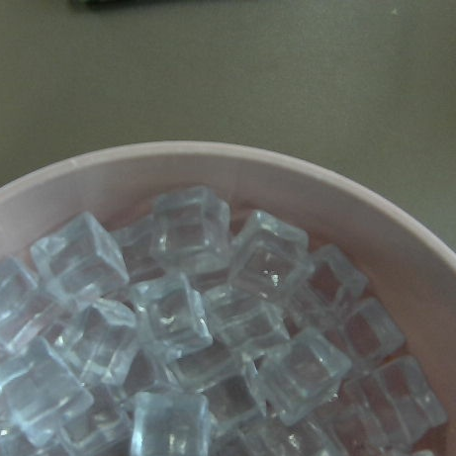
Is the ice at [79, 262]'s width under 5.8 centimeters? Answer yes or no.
yes
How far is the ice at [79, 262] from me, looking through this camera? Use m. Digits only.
0.153
